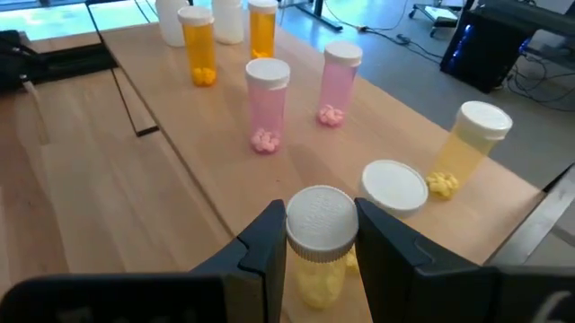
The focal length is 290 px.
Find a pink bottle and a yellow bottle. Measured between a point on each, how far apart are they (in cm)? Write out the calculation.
Pink bottle: pixel (342, 53), depth ≈ 19.5 cm
Yellow bottle: pixel (194, 16), depth ≈ 22.3 cm
Difference across the image ≈ 11.7 cm
Depth difference = 22.3 − 19.5 = 2.8 cm
Distance = √(difference across the image² + depth difference²) = √(11.7² + 2.8²) = 12.0 cm
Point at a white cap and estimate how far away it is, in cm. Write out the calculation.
Location: (320, 210)
Edge pixels: (322, 185), (322, 262)
Size in pixels = 262 − 185 = 77 px
Real size ≈ 2.7 cm
Distance = focal length × real size ÷ size in pixels = 290 × 2.7 ÷ 77 = 10.2 cm
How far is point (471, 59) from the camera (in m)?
2.31
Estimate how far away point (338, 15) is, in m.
3.18
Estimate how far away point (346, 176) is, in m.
0.20
